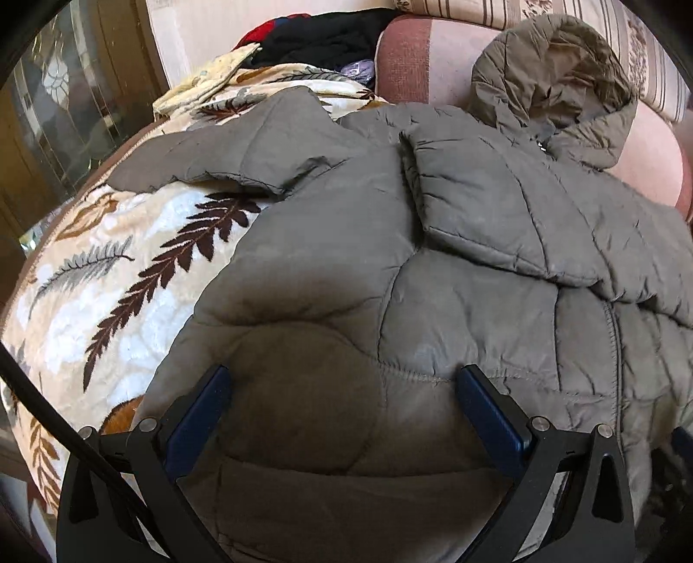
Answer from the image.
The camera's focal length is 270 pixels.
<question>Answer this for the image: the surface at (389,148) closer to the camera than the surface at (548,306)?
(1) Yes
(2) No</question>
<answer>2</answer>
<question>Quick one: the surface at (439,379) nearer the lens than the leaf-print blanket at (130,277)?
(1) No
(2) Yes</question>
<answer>2</answer>
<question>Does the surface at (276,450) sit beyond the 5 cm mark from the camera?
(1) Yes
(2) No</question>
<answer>1</answer>
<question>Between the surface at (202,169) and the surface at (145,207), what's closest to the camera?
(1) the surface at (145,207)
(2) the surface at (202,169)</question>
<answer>2</answer>
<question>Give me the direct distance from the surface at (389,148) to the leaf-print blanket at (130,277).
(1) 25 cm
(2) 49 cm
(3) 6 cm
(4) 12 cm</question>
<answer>1</answer>
